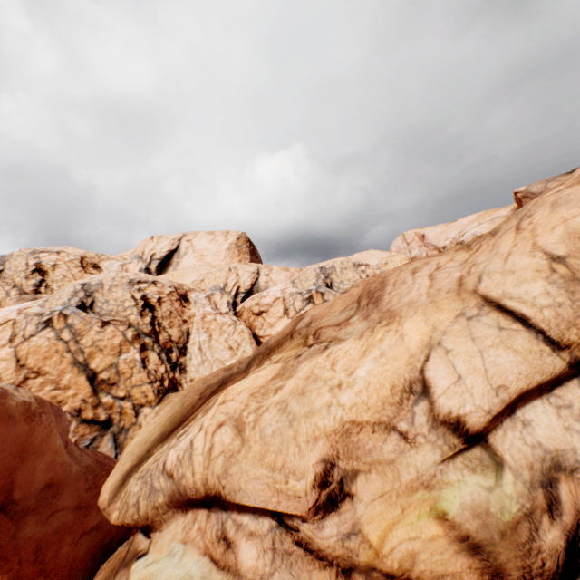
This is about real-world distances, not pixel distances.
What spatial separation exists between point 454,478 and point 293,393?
2.99m

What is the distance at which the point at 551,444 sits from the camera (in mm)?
4879

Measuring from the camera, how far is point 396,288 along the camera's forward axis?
8297 mm

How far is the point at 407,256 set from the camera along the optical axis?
52250 millimetres

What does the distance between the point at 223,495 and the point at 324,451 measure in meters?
1.90

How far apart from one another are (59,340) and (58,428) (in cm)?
1971

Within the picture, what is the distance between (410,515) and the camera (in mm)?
4820

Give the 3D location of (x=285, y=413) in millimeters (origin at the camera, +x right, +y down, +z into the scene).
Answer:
(-91, 2251, 5277)

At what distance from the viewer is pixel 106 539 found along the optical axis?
34.2 feet

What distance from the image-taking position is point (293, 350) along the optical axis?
361 inches

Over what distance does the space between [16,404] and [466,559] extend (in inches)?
482

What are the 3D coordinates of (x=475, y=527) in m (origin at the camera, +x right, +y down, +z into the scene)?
(2.89, 3.71, 4.53)

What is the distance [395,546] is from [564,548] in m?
2.38

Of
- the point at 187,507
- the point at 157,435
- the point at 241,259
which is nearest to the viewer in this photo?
the point at 187,507

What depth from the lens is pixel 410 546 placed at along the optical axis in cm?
468

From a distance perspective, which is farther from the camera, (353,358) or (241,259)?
(241,259)

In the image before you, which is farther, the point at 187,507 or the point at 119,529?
the point at 119,529

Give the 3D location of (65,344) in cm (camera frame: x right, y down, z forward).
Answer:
(-2036, 498, 2633)

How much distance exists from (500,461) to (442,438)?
0.99 metres

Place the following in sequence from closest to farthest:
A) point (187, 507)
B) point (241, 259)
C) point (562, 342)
point (562, 342), point (187, 507), point (241, 259)

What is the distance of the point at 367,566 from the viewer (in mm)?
4805

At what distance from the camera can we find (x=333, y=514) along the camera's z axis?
4973 mm

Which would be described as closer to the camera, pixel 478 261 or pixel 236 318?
pixel 478 261
